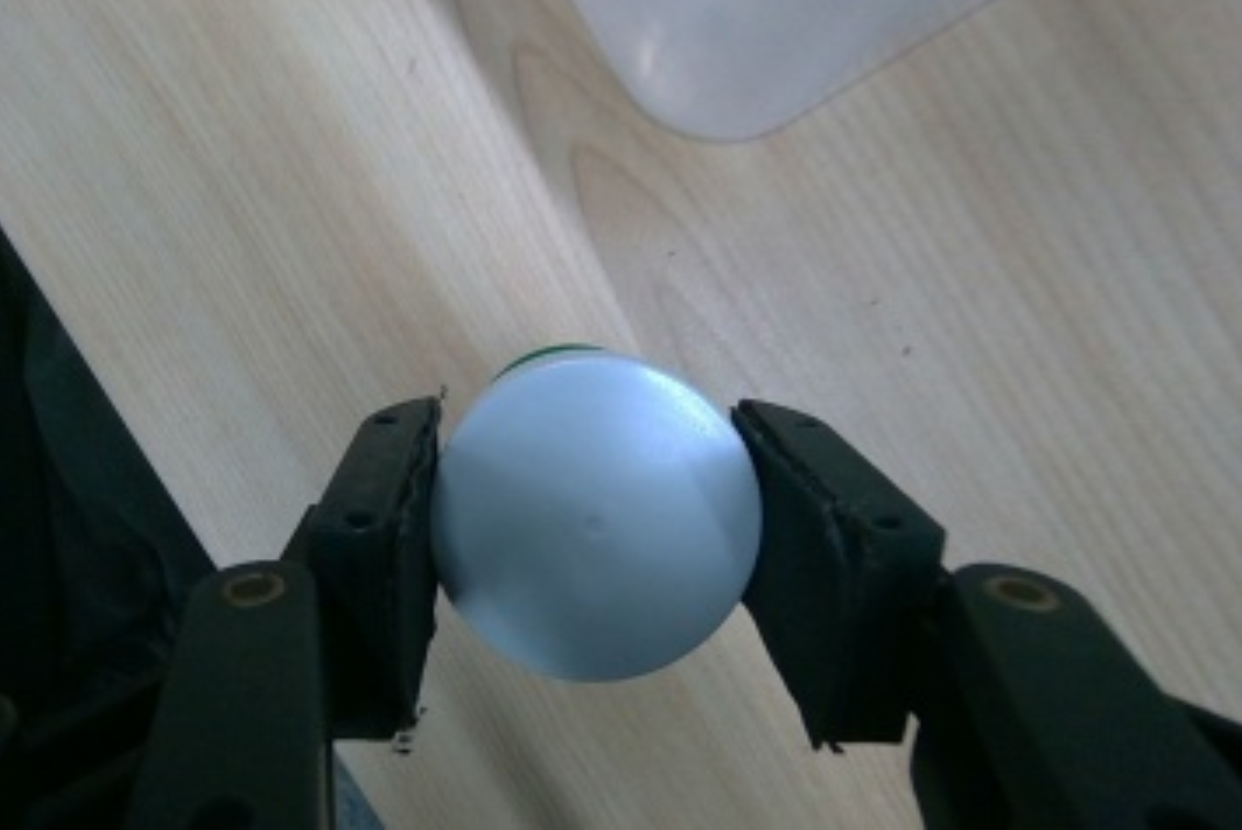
Not the length, the width: how wide is the white-capped jar? Reply in plain English. Answer: I'd estimate 39 mm.
Work out whether the white-capped jar or the worktop is the more distant one. Reply in plain English. Answer: Probably the worktop.
